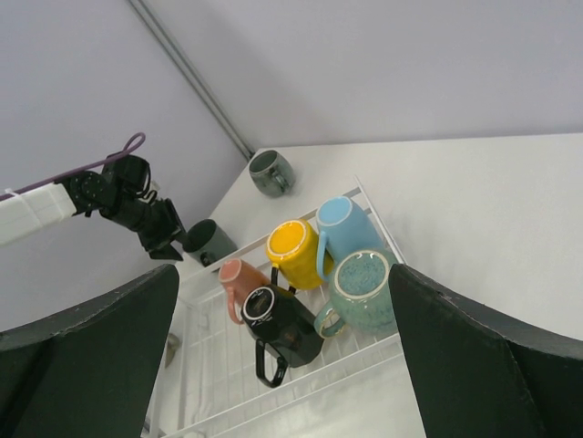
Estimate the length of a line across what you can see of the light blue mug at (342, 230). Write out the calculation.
Physical span ≈ 8.2 cm
Opposite edges: (318, 246), (367, 216)
Span in the image = √((367 − 318)² + (246 − 216)²) = 57 px
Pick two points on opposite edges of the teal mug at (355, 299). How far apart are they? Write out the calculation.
Physical span ≈ 9.6 cm
Opposite edges: (355, 328), (356, 251)
Span in the image = √((356 − 355)² + (328 − 251)²) = 77 px
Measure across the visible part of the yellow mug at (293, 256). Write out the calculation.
Physical span ≈ 10.5 cm
Opposite edges: (289, 221), (297, 287)
Span in the image = √((297 − 289)² + (287 − 221)²) = 66 px
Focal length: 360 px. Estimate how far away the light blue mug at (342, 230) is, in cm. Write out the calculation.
Depth = focal length × physical span / span in the image = 360 × 8.2 / 57 = 51.8 cm
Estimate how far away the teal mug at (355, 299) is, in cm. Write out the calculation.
Depth = focal length × physical span / span in the image = 360 × 9.6 / 77 = 44.9 cm
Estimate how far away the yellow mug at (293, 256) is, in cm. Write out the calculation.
Depth = focal length × physical span / span in the image = 360 × 10.5 / 66 = 57.3 cm
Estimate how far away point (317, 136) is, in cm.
90.2
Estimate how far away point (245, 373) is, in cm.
58.0
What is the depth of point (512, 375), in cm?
6.9
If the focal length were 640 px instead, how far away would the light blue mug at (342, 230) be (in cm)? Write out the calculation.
Depth = focal length × physical span / span in the image = 640 × 8.2 / 57 = 92.1 cm
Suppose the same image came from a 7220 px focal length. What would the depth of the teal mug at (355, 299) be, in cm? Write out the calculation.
Depth = focal length × physical span / span in the image = 7220 × 9.6 / 77 = 900.2 cm
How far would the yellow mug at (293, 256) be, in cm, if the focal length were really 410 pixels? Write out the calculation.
Depth = focal length × physical span / span in the image = 410 × 10.5 / 66 = 65.2 cm
